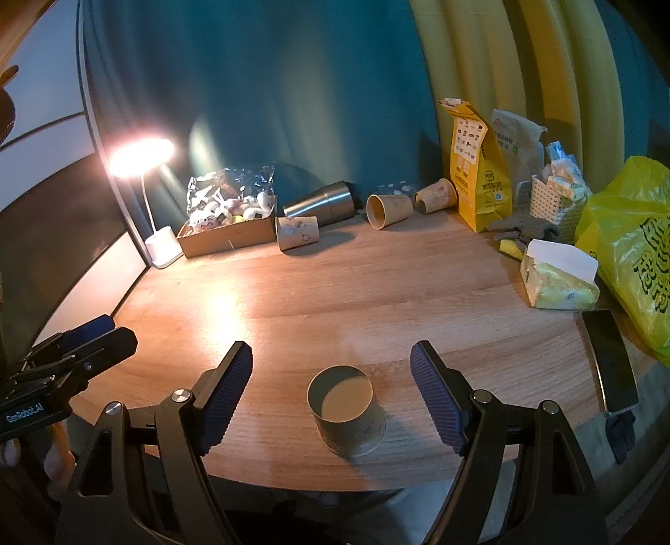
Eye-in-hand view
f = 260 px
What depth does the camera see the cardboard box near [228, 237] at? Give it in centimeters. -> 55.8 centimeters
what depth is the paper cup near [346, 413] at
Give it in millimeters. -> 173 millimeters
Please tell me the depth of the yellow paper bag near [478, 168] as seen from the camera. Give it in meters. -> 0.381 meters
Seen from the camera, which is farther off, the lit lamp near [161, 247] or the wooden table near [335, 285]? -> the lit lamp
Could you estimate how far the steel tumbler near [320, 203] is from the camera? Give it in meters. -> 0.550 meters
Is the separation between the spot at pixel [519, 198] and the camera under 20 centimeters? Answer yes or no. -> no
